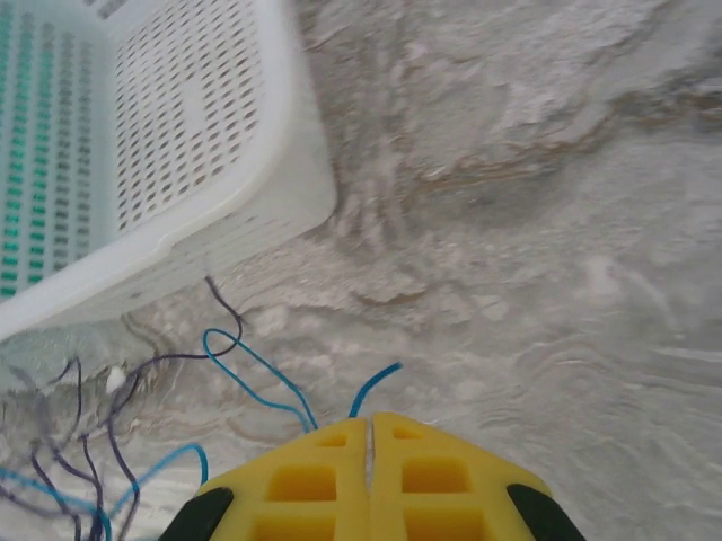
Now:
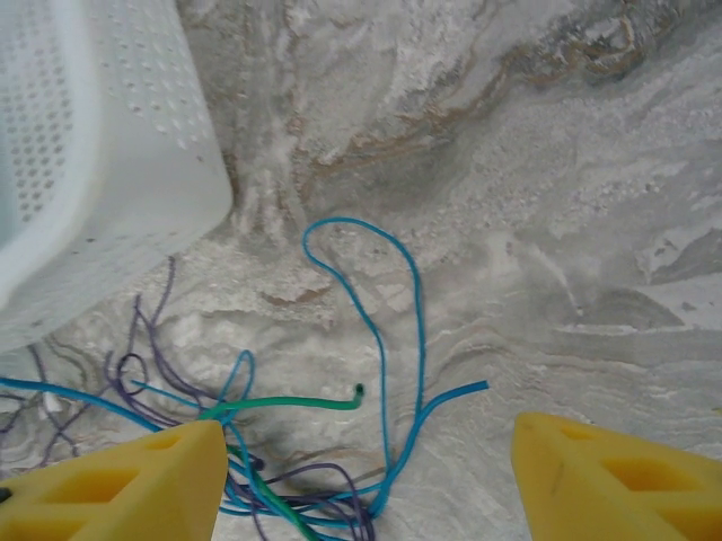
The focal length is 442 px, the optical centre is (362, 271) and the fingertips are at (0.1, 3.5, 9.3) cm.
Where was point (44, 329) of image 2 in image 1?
[133, 304]
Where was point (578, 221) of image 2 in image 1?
[682, 252]
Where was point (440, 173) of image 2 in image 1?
[544, 197]
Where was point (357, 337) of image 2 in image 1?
[447, 341]
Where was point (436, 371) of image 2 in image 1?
[527, 380]
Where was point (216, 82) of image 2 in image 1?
[327, 100]
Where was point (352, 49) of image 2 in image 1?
[466, 81]
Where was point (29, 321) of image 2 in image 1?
[132, 292]
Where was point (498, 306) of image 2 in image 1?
[595, 323]
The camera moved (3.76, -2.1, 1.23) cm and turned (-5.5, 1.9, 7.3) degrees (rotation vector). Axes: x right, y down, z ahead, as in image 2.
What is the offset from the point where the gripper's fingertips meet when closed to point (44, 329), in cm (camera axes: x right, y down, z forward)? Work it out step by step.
In image 1: (133, 304)
Lens distortion: small
Corrected for the turn = (133, 304) rotated by (5.5, -1.9, -7.3) degrees = (119, 292)
Shift in x = 119 - 44 = 75 px
Pixels from centre = 119 - 362 = -243 px
Depth = (focal length × move right - pixels from centre × move ahead) / shift = (442 × 3.76 - (-243) × 1.23) / 75 = (1661.92 - (-298.89)) / 75 = 1960.81 / 75 = 26.1 cm
Right of the camera ≈ -19.0 cm
Down from the camera ≈ 3.5 cm
Offset = (right, down, depth) - fingertips = (-19.0, 3.5, 26.1) - (0.1, 3.5, 9.3) = (-19.1, 0.0, 16.8) cm
If I closed now, would that point be between the fingertips? no
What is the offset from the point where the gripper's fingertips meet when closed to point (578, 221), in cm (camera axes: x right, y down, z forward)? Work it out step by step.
In image 1: (682, 252)
Lens distortion: small
Corrected for the turn = (682, 252) rotated by (5.5, -1.9, -7.3) degrees = (657, 171)
Shift in x = 657 - 578 = 79 px
Pixels from centre = 657 - 362 = 295 px
Depth = (focal length × move right - pixels from centre × move ahead) / shift = (442 × 3.76 - 295 × 1.23) / 79 = (1661.92 - 362.85) / 79 = 1299.07 / 79 = 16.4 cm
Right of the camera = (x - centre x) × depth / focal length = (578 - 362) × 16.4 / 442 = 8.0 cm
Down from the camera = (y - centre y) × depth / focal length = (221 - 271) × 16.4 / 442 = -1.9 cm
Offset = (right, down, depth) - fingertips = (8.0, -1.9, 16.4) - (0.1, 3.5, 9.3) = (7.9, -5.4, 7.1) cm
If I closed now, would that point be between the fingertips? no
